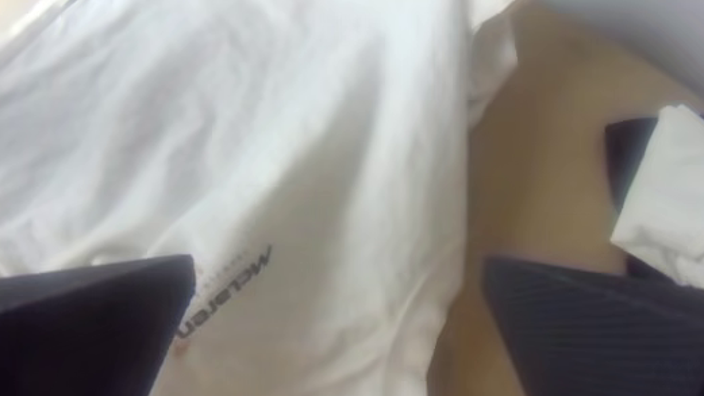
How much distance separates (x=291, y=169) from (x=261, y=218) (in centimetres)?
3.6

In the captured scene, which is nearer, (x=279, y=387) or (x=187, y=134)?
(x=279, y=387)

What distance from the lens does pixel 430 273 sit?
0.291 metres

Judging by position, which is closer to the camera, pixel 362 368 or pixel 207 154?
pixel 362 368

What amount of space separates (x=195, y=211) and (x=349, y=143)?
4.46 inches

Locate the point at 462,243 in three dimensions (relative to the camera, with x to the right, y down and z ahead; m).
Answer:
(0.075, 0.032, 0.311)

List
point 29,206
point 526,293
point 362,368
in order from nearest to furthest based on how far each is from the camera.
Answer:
point 526,293 < point 362,368 < point 29,206

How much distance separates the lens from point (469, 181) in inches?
14.05

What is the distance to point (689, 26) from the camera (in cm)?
44.1

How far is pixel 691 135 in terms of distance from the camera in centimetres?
30.8

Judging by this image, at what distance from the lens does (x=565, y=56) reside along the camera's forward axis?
0.414m

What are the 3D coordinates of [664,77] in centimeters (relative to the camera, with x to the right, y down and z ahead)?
(34.6, -12.3, 41.5)

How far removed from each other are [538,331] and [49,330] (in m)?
0.084

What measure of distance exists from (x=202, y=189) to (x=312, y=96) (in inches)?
4.60

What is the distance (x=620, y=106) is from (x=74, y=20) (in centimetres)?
57.6

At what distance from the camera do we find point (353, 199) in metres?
0.297

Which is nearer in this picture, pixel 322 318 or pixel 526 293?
pixel 526 293

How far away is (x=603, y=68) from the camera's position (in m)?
0.411

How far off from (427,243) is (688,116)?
0.847 feet

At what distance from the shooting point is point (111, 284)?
72 millimetres

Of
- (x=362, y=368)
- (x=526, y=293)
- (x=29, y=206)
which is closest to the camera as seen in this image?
(x=526, y=293)

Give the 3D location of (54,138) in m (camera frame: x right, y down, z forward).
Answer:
(-0.269, -0.048, 0.356)

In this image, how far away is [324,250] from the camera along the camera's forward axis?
0.955 ft
